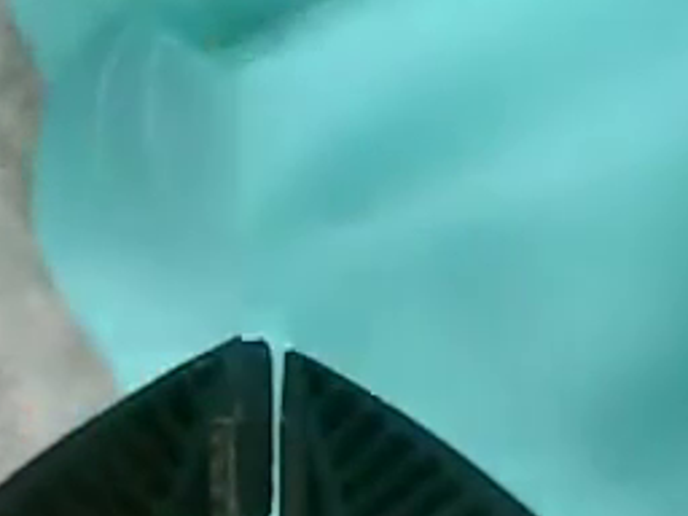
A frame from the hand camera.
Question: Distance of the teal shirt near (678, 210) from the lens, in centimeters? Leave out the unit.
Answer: 12.4

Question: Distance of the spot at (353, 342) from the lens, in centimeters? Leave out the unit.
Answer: 13.6

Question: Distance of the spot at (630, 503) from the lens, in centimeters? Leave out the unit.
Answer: 14.8

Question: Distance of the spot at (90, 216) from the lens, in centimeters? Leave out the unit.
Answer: 13.2

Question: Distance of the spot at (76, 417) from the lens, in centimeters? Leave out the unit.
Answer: 16.2

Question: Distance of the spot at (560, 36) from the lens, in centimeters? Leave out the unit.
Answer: 11.3

